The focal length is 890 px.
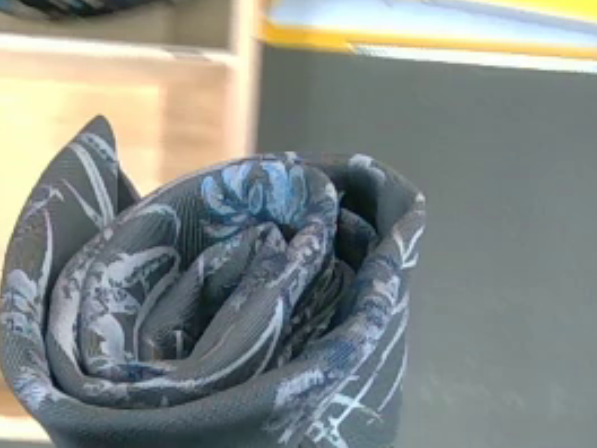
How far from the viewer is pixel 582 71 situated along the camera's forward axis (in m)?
0.329

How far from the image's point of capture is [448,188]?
319 mm

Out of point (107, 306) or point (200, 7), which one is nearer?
point (107, 306)

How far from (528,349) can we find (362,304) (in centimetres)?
21.9

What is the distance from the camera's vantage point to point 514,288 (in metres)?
0.321

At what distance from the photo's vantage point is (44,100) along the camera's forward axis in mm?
295

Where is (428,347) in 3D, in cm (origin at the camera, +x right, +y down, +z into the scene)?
(4.5, 4.4, 31.6)

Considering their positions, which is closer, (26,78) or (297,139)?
(26,78)

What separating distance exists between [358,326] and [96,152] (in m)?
0.050

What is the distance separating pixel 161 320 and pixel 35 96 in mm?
197

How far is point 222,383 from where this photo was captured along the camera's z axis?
10.4 centimetres

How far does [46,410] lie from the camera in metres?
0.097

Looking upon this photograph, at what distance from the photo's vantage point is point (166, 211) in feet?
0.418

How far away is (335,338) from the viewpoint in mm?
109

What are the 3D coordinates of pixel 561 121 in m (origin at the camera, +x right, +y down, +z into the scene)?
(0.090, -0.034, 0.327)

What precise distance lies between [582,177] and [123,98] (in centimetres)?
16.2

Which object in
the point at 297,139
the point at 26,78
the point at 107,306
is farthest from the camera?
the point at 297,139

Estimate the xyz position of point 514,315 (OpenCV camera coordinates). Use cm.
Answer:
(7.5, 3.3, 32.1)

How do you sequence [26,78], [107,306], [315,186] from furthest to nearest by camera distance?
[26,78]
[315,186]
[107,306]

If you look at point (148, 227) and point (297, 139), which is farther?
point (297, 139)

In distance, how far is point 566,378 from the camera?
32.3 cm

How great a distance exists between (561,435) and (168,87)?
0.604 ft

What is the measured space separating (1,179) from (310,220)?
189mm
